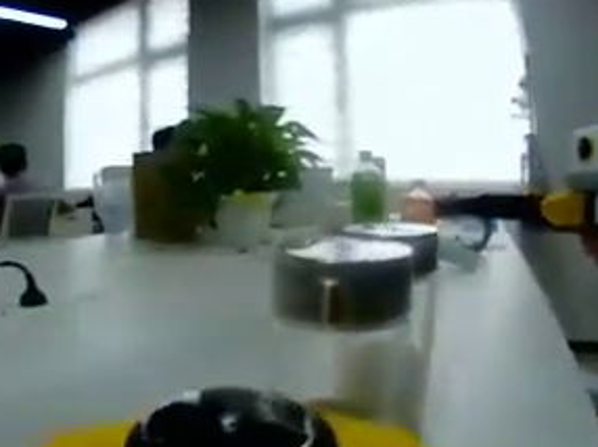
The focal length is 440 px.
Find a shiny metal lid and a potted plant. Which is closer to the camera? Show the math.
Shiny metal lid: pixel (339, 283), depth: about 14.5 cm
Potted plant: pixel (237, 153), depth: about 104.7 cm
Compare the depths: 14.5 < 104.7
Answer: shiny metal lid
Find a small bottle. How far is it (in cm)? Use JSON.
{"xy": [369, 178], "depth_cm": 82.2}
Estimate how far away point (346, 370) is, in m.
0.145
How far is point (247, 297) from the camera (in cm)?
56.9
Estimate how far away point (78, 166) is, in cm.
418.8
